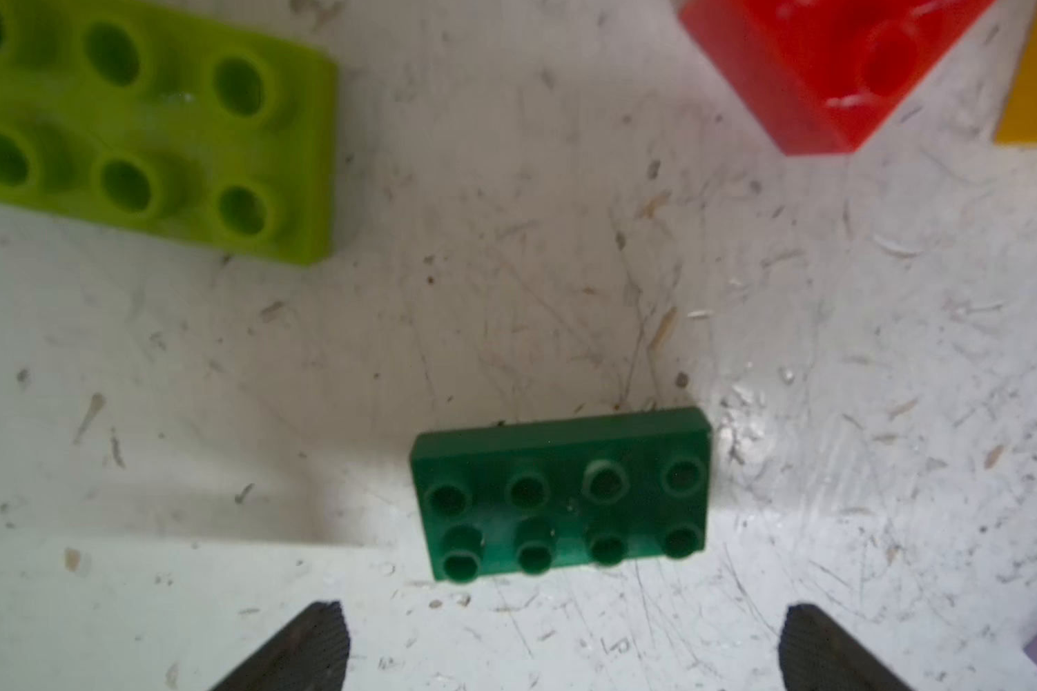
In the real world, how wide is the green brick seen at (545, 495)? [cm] 3.1
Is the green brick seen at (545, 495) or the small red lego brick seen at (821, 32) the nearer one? small red lego brick
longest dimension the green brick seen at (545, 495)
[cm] 6.0
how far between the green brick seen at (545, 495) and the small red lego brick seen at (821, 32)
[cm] 8.4
